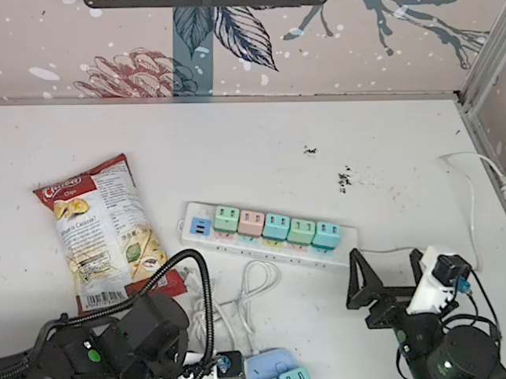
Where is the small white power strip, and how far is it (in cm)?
(242, 149), 112.7 cm
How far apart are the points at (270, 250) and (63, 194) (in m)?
0.370
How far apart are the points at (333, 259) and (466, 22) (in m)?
0.564
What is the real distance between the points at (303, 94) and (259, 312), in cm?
53.5
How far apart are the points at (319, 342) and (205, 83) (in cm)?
58.9
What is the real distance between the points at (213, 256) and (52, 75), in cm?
53.8
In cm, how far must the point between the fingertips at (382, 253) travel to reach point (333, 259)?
15.6
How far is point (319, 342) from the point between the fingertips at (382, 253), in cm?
19.2
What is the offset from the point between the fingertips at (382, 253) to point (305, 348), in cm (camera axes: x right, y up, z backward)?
-9.0, -16.3, -8.3
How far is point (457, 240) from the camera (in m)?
1.015
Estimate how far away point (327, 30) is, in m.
1.158
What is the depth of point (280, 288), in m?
0.958
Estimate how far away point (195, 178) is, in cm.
109.2
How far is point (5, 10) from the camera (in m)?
1.111
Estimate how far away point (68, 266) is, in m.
0.962
